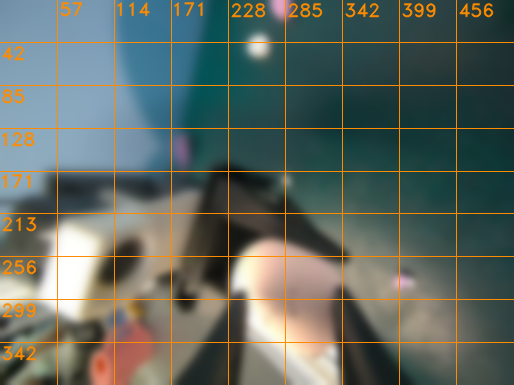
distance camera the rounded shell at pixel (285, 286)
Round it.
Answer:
About 4 inches.
